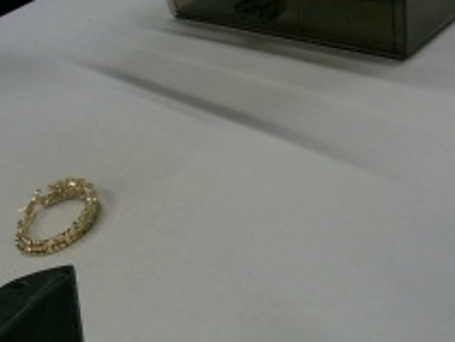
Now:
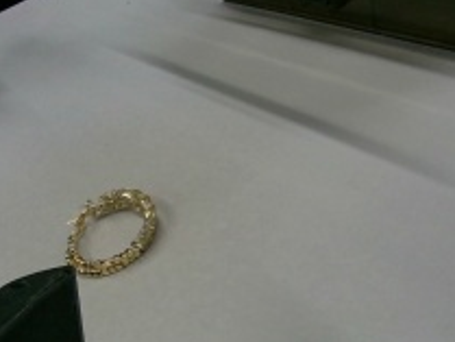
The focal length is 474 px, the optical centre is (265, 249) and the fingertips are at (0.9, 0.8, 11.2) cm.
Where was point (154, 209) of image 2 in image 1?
[95, 194]
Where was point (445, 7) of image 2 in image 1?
[357, 16]
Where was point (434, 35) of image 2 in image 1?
[351, 41]
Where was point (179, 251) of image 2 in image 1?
[118, 231]
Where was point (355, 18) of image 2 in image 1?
[286, 28]
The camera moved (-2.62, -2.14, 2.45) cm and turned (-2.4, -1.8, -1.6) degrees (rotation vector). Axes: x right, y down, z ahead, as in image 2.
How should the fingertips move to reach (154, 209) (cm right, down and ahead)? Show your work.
Same point in image 1: (95, 194)
Lens distortion: small
With the camera's turn undone = (95, 194) rotated by (2.4, 1.8, 1.6) degrees = (113, 170)
Shift in x = 113 - 154 = -41 px
Pixels from centre = 113 - 265 = -152 px
Depth = (focal length * move right - pixels from centre * move ahead) / shift = (474 * (-2.62) - (-152) * 2.45) / (-41) = (-1241.88 - (-372.4)) / (-41) = -869.48 / (-41) = 21.2 cm
Right of the camera = (x - centre x) * depth / focal length = (154 - 265) * 21.2 / 474 = -5.0 cm
Down from the camera = (y - centre y) * depth / focal length = (209 - 249) * 21.2 / 474 = -1.8 cm
From the fingertips = (right, down, depth) - fingertips = (-5.0, -1.8, 21.2) - (0.9, 0.8, 11.2) = (-5.9, -2.6, 10.0) cm
If I closed now, would that point be between the fingertips? no
